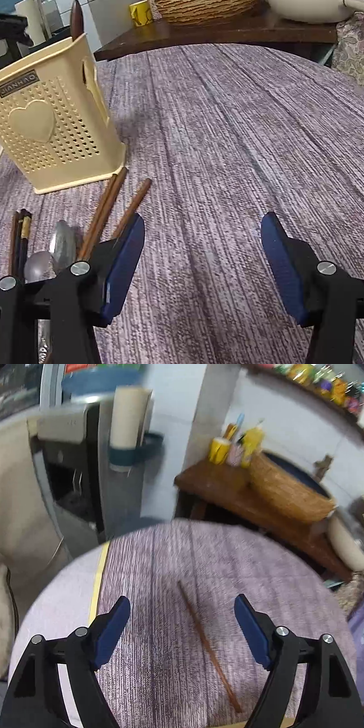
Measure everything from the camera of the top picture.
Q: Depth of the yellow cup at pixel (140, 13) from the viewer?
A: approx. 908mm
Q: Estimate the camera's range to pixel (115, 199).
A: approx. 267mm
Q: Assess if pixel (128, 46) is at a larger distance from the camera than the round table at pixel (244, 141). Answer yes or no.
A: yes
